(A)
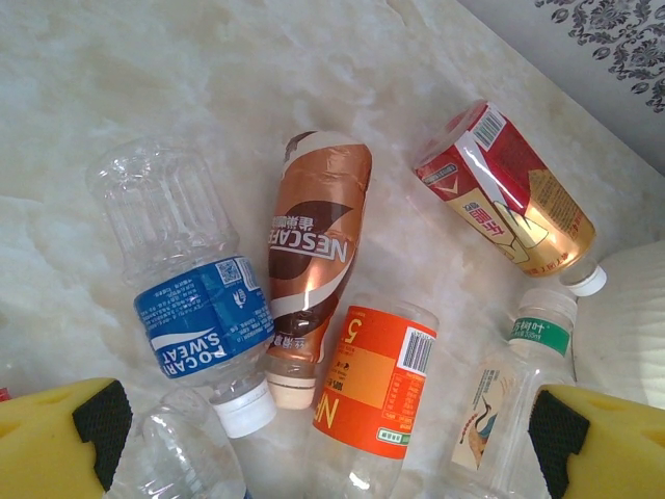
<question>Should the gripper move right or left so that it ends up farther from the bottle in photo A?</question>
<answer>right</answer>
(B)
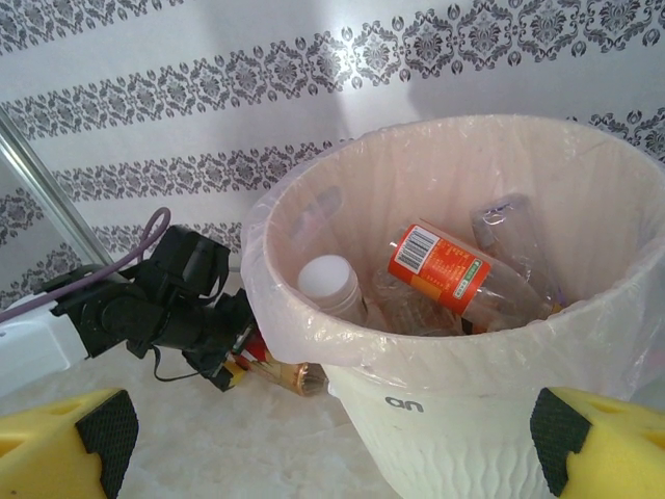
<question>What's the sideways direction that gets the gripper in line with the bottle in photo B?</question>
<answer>right</answer>
